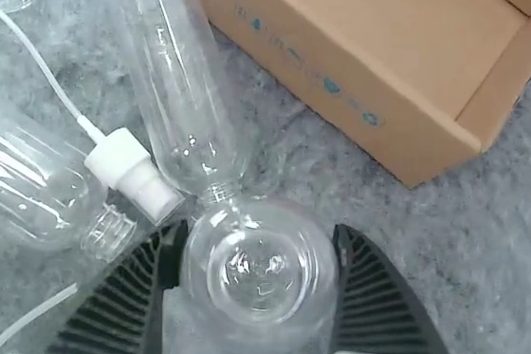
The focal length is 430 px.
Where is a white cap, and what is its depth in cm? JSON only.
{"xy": [119, 161], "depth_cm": 18.5}
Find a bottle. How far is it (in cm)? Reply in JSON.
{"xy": [24, 180], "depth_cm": 19.0}
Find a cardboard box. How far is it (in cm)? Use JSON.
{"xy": [386, 36], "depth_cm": 25.4}
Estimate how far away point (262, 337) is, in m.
0.117
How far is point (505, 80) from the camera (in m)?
0.215
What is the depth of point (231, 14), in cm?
21.0
